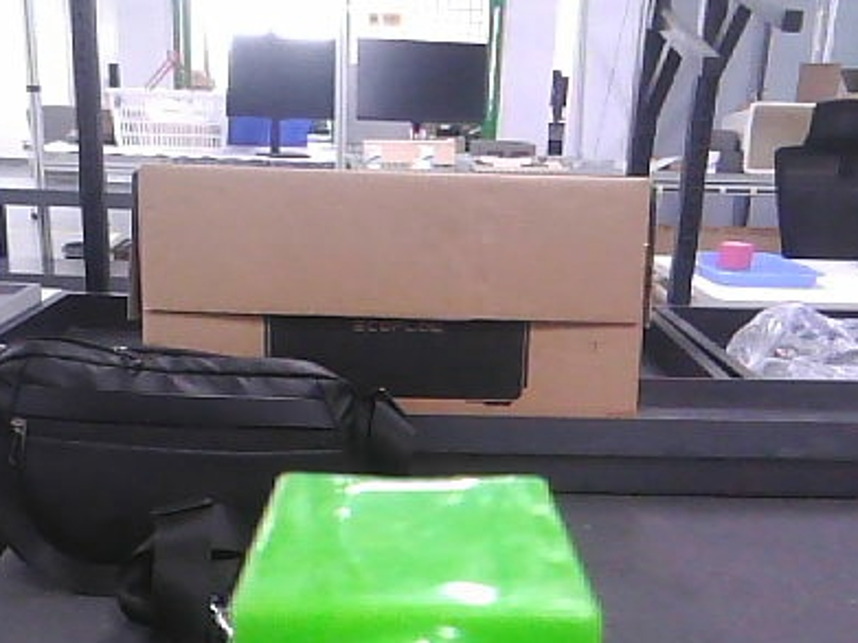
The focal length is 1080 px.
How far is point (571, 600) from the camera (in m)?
0.088
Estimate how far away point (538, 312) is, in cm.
97.3
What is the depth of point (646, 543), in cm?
90.9
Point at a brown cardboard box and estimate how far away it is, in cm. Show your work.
Location: (468, 292)
Endpoints: (142, 284), (642, 297)
Apparent size = sqrt((642 - 142)^2 + (297 - 284)^2) = 500 px
Real size: about 44.4 cm
Distance from the camera = focal length * real size / apparent size = 1080 * 44.4 / 500 = 95.9 cm
